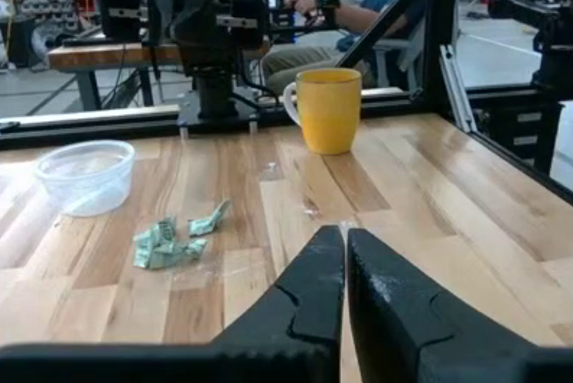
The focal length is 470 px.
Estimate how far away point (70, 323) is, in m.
0.35
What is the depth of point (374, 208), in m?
0.49
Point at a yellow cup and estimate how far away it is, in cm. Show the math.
Position in the image: (326, 87)
Edges: (322, 70), (322, 153)
Size in pixels = 153 - 70 = 83 px
True size ≈ 11.3 cm
Depth = focal length × true size / size in pixels = 470 × 11.3 / 83 = 64.0 cm
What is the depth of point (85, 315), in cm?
35.8
